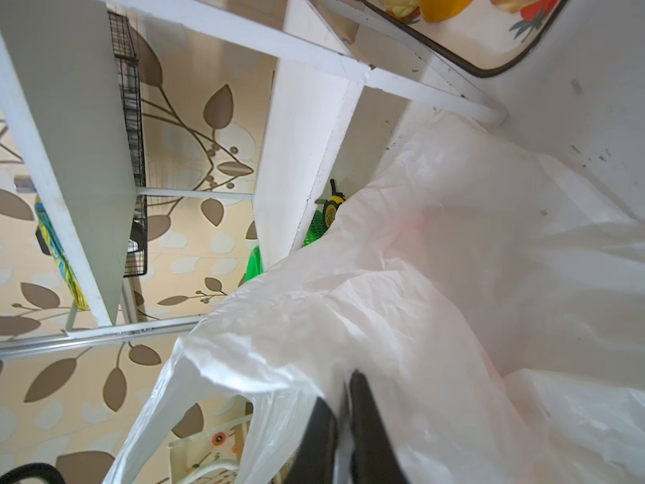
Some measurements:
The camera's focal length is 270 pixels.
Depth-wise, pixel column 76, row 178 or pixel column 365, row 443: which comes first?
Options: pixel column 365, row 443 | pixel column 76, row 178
pixel column 365, row 443
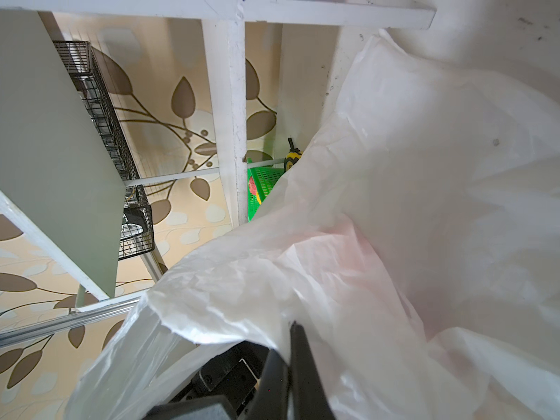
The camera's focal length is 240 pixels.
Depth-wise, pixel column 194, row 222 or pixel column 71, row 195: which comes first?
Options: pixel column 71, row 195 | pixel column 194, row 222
pixel column 71, row 195
